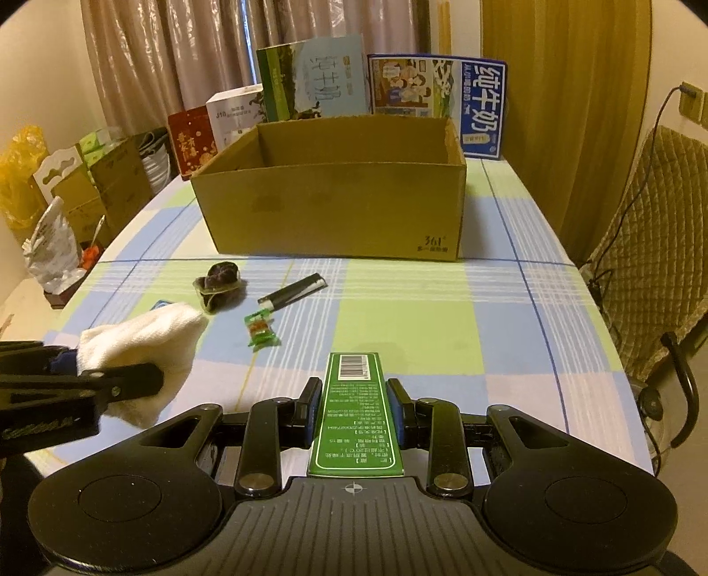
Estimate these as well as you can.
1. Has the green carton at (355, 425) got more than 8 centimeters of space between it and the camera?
Yes
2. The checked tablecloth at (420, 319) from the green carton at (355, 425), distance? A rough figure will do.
25 centimeters
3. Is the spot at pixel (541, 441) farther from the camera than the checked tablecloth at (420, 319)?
No
